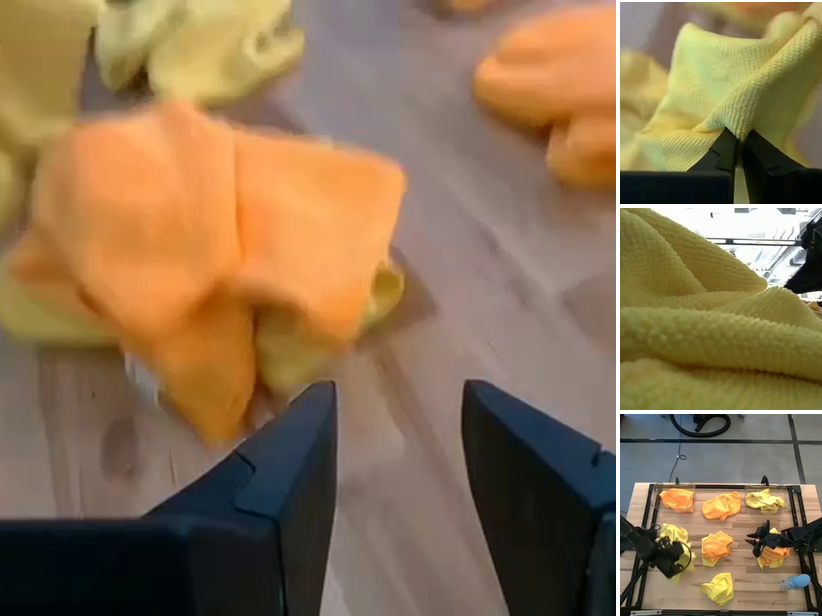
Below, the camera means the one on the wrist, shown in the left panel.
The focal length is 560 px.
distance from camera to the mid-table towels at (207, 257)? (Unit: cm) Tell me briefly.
It's 21.3 cm away.

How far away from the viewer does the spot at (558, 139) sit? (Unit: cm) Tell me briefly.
That's 27.2 cm.

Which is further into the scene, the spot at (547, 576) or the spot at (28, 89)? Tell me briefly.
The spot at (28, 89) is farther.

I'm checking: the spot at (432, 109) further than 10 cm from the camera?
yes

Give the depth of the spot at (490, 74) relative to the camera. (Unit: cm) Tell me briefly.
32.3 cm, roughly.

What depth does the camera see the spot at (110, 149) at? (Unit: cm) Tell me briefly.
Looks like 24.6 cm.

